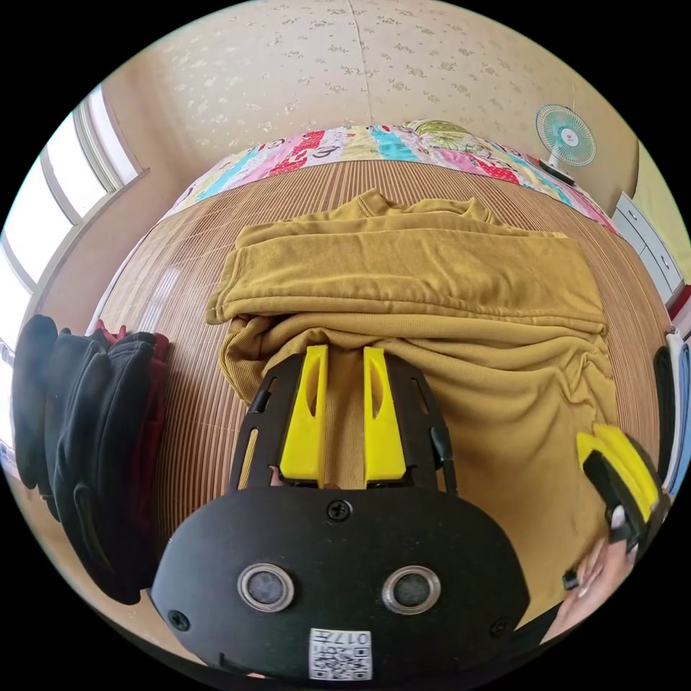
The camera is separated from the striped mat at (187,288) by 24.9 centimeters.
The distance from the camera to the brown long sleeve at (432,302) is 12.2 centimeters.
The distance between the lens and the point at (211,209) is 37.1 centimeters.
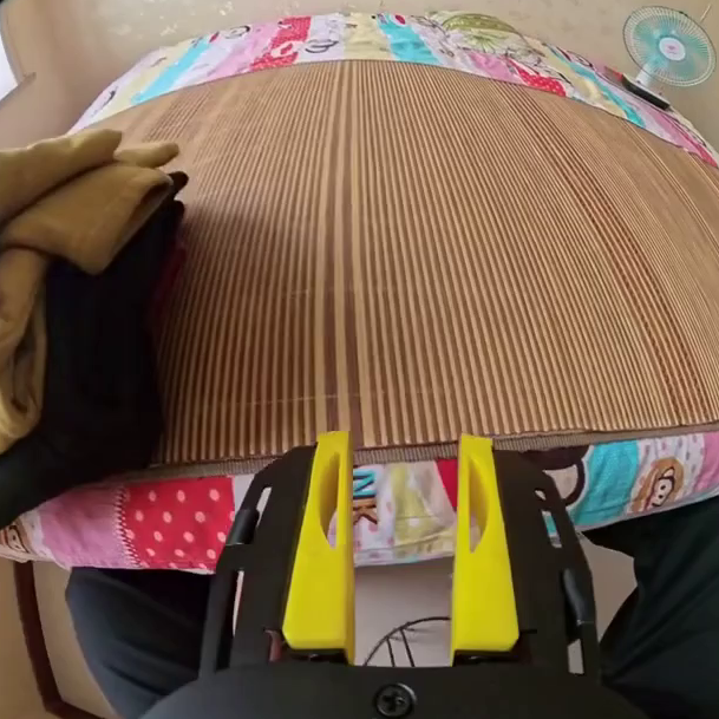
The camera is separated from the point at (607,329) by 25.2 centimeters.
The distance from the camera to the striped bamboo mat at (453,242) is 29.2 centimeters.
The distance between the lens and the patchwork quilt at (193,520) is 19.9 centimeters.
